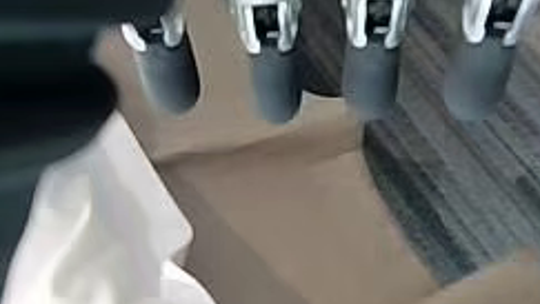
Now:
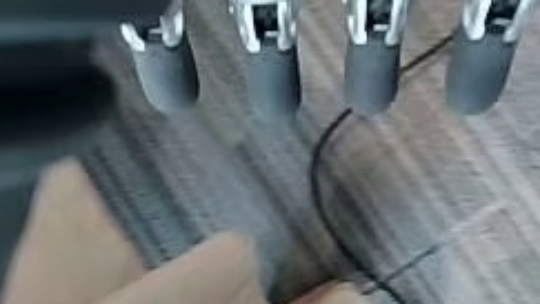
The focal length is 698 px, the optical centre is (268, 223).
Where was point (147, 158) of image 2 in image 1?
[423, 203]
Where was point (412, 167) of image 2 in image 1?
out of view
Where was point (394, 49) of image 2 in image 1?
on the gripper
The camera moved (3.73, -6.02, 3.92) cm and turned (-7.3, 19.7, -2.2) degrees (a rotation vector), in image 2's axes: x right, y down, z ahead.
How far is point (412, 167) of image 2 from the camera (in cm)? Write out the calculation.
Same point in image 1: out of view, so can't triangulate
Depth by eye ≈ 67.5 cm
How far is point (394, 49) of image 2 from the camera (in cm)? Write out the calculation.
Same point in image 1: it moves with the camera, so can't triangulate
Depth by eye ≈ 16.2 cm
